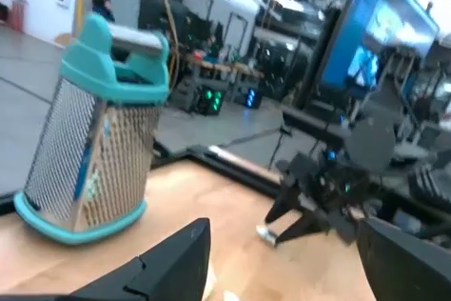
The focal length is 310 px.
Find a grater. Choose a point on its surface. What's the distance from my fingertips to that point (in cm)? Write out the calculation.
Where the fingertips would meet: pixel (283, 228), depth ≈ 11.0 cm
Grater: pixel (95, 133), depth ≈ 32.5 cm
Ahead = object depth − fingertip depth = 32.5 − 11.0 = 21.5 cm
Right of the fingertips ≈ -17.9 cm
Down from the fingertips ≈ -6.2 cm
Straight-line distance = √(ahead² + right² + down²) = √(21.5² + (-17.9)² + (-6.2)²) = 28.7 cm
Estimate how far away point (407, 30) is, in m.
1.208
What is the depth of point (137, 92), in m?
0.335
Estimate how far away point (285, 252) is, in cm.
51.9
